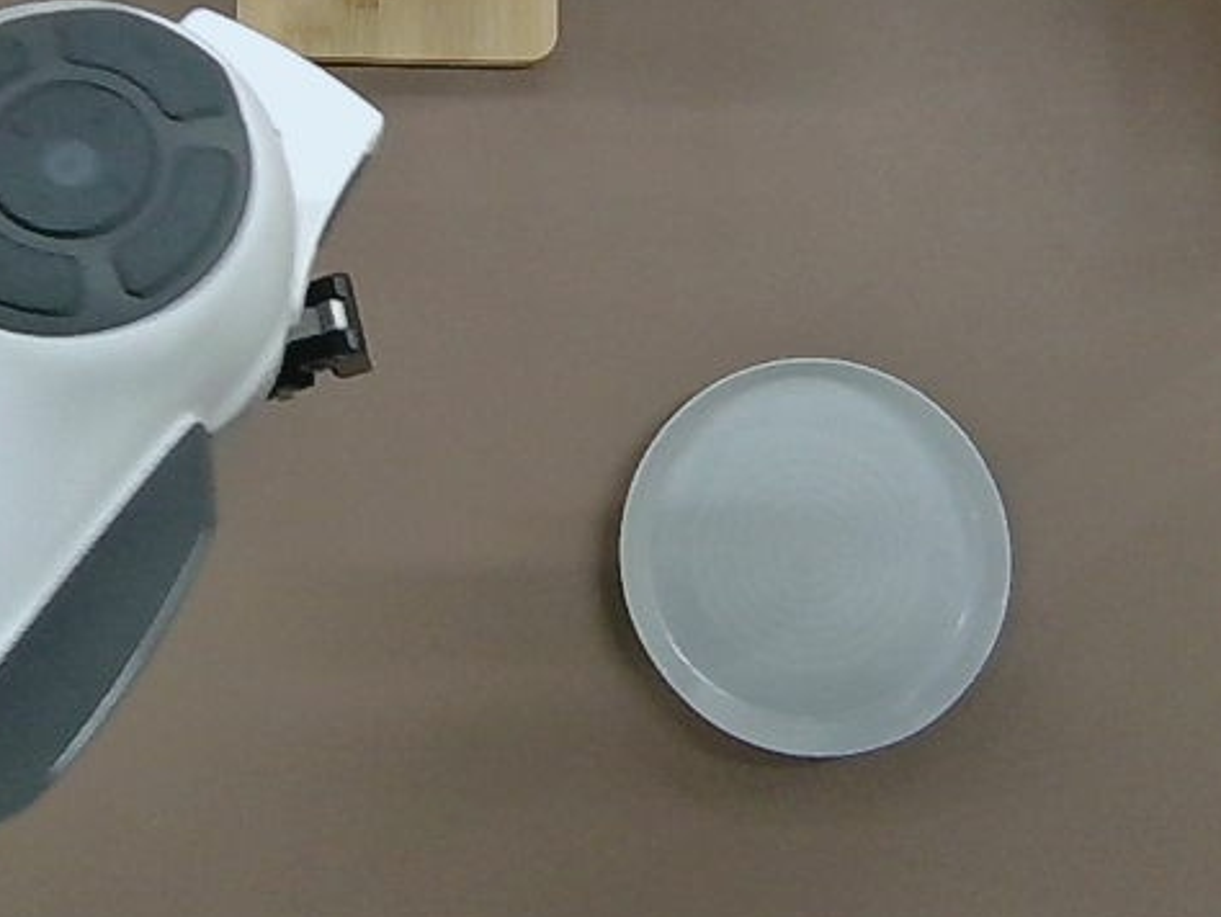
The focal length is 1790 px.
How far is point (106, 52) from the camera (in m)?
0.34
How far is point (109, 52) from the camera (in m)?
0.34
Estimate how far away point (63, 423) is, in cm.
33.1
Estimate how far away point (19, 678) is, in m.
0.34
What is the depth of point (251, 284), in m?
0.35
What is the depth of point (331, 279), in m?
0.58
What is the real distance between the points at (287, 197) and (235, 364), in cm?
3.9
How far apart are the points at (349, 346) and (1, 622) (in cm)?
24.2
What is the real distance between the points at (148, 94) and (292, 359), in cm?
29.7
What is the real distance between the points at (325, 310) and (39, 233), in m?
0.26
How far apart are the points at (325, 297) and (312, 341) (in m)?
0.02
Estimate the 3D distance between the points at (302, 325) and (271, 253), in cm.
22.0
